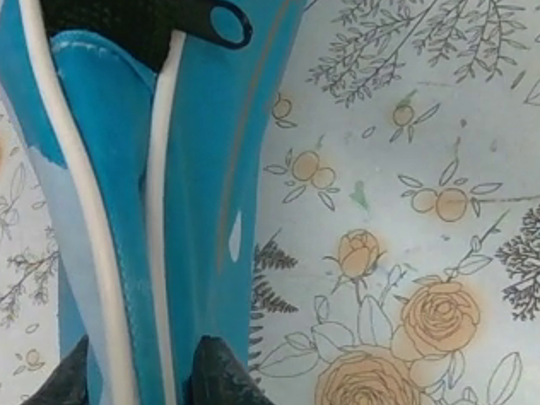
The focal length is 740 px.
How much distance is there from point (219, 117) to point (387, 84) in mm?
192

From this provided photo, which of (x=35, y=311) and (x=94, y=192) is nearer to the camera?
(x=94, y=192)

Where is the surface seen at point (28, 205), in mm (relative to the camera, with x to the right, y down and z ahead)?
(-123, 2, 362)

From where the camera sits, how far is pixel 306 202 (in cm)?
30.7

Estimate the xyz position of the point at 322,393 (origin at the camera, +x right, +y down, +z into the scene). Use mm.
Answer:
(19, 74, 282)

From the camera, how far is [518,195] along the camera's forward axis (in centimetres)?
27.9

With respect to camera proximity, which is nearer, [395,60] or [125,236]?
[125,236]

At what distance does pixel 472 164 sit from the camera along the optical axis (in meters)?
0.288

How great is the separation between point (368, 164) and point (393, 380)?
3.35 inches

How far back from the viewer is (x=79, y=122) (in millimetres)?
92

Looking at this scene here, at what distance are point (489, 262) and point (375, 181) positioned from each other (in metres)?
0.053

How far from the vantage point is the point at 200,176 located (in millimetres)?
120

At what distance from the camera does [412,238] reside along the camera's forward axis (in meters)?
0.288

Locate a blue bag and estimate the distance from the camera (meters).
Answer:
(117,166), 0.093 meters

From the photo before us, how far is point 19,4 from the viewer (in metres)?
0.101

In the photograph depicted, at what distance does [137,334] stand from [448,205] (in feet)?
0.710

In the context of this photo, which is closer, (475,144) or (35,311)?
(475,144)

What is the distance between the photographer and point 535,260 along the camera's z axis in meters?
0.270
